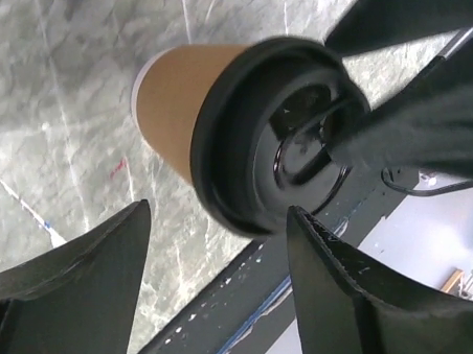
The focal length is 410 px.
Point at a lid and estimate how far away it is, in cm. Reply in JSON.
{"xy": [268, 119], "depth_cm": 14.6}
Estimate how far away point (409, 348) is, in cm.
5.0
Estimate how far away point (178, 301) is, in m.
0.300
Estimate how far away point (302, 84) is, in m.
0.151
